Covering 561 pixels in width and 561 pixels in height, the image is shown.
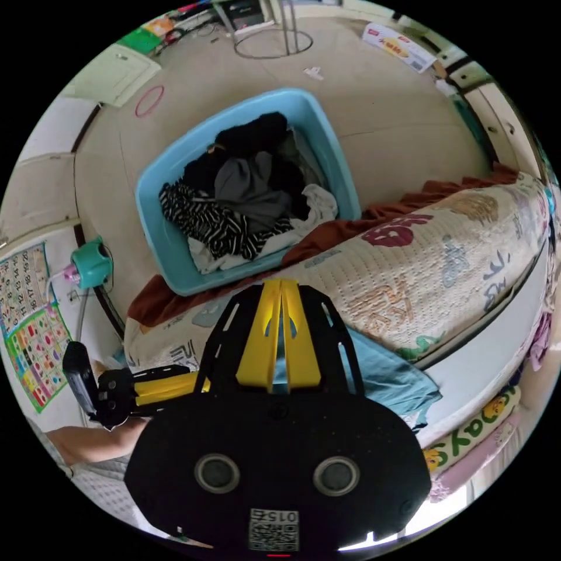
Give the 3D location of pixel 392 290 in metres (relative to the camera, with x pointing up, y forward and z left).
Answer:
(-0.005, 0.217, -0.166)

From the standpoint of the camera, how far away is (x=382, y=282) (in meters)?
0.219

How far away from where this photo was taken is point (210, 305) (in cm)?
34.6

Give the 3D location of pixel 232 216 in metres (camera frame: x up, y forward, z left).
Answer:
(0.233, 0.507, 0.164)

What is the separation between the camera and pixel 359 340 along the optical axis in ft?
0.750

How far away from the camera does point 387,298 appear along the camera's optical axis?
0.220 metres

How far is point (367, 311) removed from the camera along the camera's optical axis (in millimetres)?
226

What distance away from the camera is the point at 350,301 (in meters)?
0.228

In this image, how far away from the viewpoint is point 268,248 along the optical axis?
1.733 ft

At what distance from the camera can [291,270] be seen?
306mm

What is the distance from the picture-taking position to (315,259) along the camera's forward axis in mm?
309

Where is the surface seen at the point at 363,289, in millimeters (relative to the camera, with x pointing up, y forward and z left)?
(-4, 224, -119)
